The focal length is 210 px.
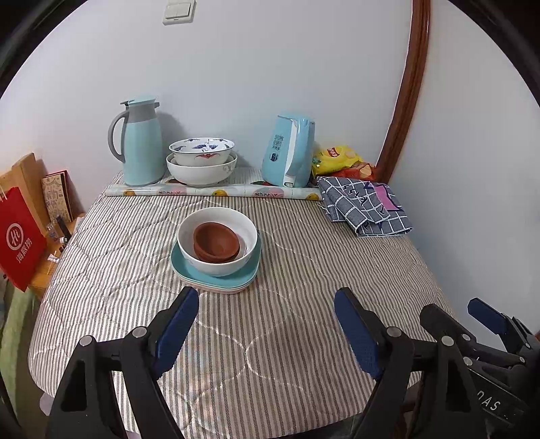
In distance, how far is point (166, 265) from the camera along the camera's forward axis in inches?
13.07

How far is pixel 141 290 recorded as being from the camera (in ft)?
0.933

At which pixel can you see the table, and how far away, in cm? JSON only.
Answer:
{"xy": [304, 355], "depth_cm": 25.5}

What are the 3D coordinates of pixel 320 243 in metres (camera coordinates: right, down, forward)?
(0.115, 0.018, 0.437)

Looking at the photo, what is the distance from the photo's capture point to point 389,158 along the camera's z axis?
0.684 metres

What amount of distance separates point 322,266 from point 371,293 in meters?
0.113

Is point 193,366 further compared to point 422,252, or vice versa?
point 422,252

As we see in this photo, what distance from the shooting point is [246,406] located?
192mm

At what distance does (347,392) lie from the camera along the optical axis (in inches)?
8.41

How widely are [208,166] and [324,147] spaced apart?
1.420ft

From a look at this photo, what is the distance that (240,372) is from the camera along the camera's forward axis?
0.740 ft

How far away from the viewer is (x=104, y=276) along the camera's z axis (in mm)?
281

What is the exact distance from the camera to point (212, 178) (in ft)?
1.580

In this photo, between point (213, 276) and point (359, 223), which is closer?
point (213, 276)

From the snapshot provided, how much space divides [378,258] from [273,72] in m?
0.593

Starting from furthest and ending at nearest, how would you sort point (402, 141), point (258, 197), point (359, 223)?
1. point (402, 141)
2. point (258, 197)
3. point (359, 223)

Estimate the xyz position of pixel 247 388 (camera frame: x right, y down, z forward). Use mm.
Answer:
(-25, 196, 210)

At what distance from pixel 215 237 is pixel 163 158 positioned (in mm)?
376
